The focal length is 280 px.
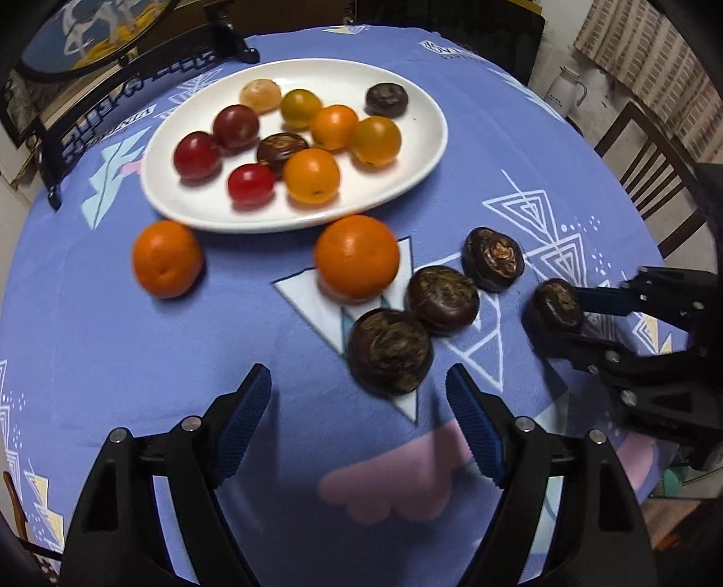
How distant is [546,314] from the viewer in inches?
5.41

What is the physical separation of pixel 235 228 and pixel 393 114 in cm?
18.3

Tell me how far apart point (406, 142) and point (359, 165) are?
5.1cm

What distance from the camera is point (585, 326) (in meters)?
0.16

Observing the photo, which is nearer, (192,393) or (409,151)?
(192,393)

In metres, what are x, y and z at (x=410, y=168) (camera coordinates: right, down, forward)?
(0.038, -0.091, 0.181)

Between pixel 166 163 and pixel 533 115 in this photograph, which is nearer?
pixel 166 163

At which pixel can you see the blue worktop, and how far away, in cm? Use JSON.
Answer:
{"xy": [135, 361], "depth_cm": 13.3}

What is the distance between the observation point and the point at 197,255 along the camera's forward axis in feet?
0.47

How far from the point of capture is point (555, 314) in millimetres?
135

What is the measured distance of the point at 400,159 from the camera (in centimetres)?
19.4

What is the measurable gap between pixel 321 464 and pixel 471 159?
25.8cm

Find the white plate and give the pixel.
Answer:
[190,206]

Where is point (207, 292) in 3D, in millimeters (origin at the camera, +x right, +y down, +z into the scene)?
(-93, -3, 154)

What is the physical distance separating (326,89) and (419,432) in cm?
31.8

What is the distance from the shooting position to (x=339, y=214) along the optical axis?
0.14 m

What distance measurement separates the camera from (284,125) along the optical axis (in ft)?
0.69

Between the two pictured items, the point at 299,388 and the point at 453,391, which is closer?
the point at 453,391

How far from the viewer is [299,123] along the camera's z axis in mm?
193

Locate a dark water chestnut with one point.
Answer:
(389, 358)
